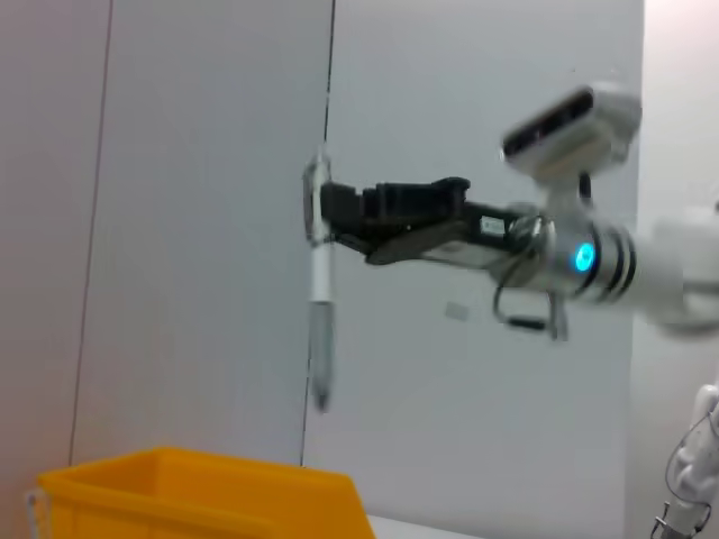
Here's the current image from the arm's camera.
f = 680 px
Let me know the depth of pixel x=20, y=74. 50.9 centimeters.
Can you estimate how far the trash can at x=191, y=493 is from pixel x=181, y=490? 1.0 centimeters.
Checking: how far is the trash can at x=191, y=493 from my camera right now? 59.1 centimeters.
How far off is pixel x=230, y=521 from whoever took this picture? 43.0 centimeters.
